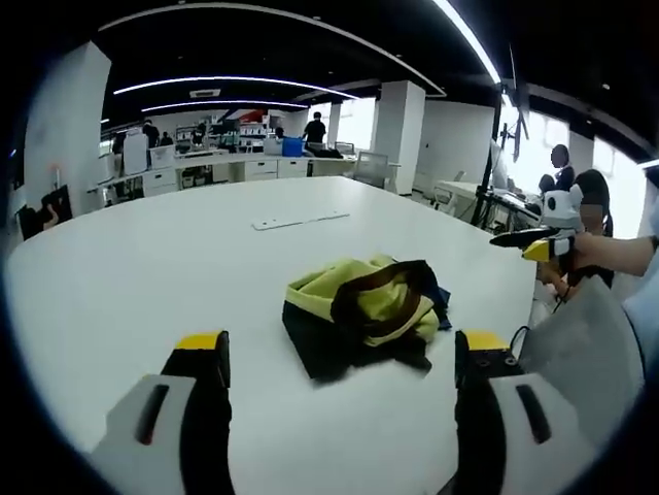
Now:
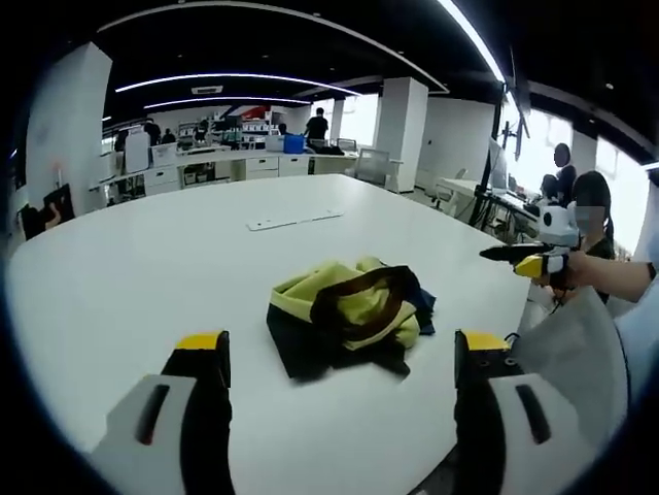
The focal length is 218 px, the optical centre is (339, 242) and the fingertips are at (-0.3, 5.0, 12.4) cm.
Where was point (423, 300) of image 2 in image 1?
[440, 295]
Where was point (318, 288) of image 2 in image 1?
[338, 283]
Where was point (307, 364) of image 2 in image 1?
[328, 363]
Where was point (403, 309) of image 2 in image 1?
[422, 304]
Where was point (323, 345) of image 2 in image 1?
[344, 342]
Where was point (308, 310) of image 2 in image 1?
[328, 307]
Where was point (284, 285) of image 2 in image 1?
[300, 281]
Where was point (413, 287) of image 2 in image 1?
[430, 281]
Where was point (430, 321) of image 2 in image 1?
[446, 316]
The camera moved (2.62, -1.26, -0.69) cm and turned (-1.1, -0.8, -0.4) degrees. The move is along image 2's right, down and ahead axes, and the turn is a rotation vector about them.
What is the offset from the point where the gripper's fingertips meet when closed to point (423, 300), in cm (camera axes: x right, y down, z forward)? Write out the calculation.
In image 1: (440, 295)
Lens distortion: too large to triangulate
Estimated depth ≈ 28.9 cm
Right of the camera ≈ 12.1 cm
Down from the camera ≈ 8.4 cm
Offset = (right, down, depth) − fingertips = (12.1, 8.4, 28.9) − (-0.3, 5.0, 12.4) = (12.4, 3.4, 16.5) cm
Between the fingers? no
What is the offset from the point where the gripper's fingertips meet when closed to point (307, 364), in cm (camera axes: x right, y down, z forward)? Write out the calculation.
In image 1: (328, 363)
Lens distortion: too large to triangulate
Estimated depth ≈ 21.8 cm
Right of the camera ≈ -3.7 cm
Down from the camera ≈ 13.9 cm
Offset = (right, down, depth) − fingertips = (-3.7, 13.9, 21.8) − (-0.3, 5.0, 12.4) = (-3.4, 8.9, 9.4) cm
Between the fingers? no
